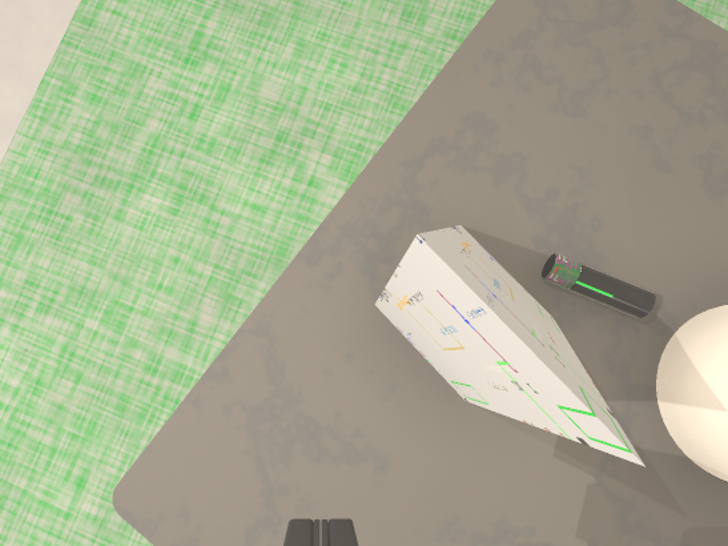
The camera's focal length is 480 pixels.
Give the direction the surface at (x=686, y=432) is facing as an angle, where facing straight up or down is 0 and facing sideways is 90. Roughly 85 deg
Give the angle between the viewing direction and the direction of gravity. Roughly 10 deg
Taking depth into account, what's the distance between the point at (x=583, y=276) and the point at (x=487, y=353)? Roughly 12.8 cm
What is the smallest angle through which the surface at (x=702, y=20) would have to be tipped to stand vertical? Roughly 86 deg
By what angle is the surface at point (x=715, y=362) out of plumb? Roughly 3 deg
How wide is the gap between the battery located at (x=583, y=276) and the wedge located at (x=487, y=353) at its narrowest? Roughly 0.9 cm
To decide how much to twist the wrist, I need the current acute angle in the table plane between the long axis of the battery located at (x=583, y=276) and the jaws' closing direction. Roughly 24 deg
